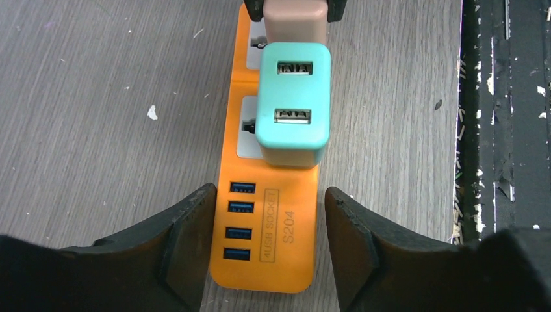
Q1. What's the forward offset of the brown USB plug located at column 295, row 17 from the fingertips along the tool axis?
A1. 25 mm ahead.

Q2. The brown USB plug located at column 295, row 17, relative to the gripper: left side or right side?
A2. Hmm, right.

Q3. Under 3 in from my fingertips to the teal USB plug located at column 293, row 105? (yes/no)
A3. Yes

